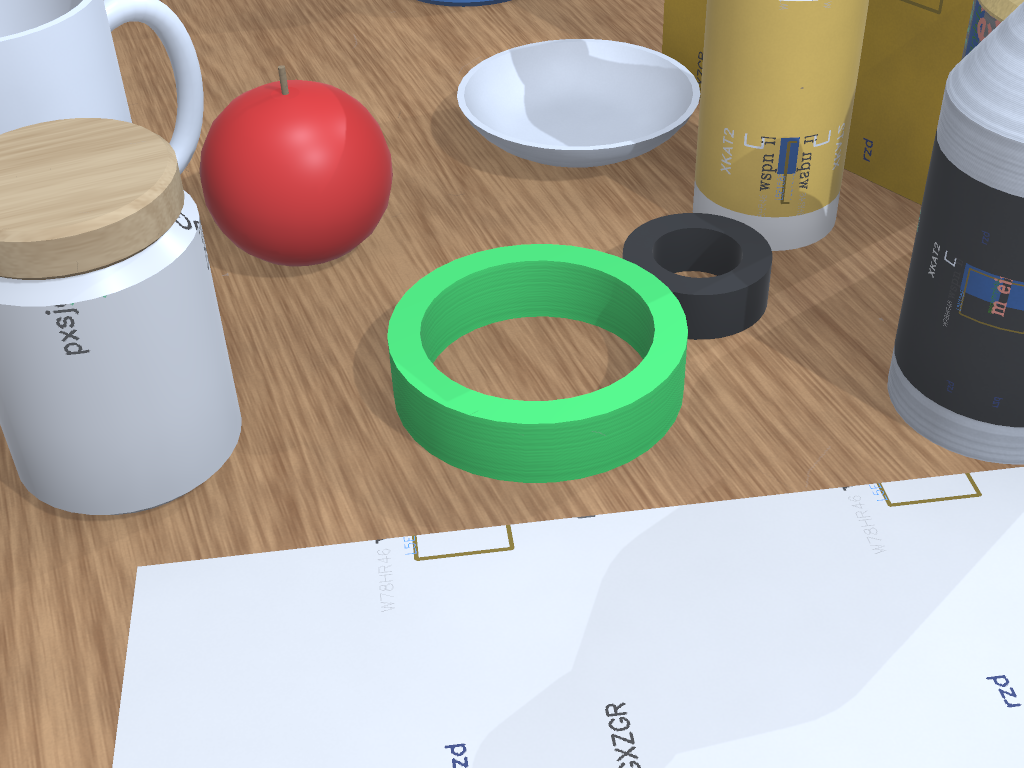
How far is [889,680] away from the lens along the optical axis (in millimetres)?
340

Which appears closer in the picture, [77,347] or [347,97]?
[77,347]

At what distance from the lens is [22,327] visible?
0.345 metres

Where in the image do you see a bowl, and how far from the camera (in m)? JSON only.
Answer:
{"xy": [578, 101], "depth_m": 0.588}

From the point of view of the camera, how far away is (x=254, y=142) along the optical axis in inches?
17.90

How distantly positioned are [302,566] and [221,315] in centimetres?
13.2

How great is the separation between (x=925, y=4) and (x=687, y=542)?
0.231 meters

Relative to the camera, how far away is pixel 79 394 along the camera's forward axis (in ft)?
1.177

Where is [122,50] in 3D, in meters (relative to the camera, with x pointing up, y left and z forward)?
(0.166, 0.194, 0.652)

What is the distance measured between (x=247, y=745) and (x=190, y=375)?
0.352ft

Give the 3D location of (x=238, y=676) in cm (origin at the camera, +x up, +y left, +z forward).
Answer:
(-7.8, 7.3, 34.7)

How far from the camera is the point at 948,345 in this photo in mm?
389

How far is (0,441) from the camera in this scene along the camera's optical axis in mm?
424

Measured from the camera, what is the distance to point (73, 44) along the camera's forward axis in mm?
412

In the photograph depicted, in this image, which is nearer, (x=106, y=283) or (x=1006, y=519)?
(x=106, y=283)

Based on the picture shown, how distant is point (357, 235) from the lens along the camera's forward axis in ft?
1.568

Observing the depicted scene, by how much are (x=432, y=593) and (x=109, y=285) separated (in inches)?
4.77
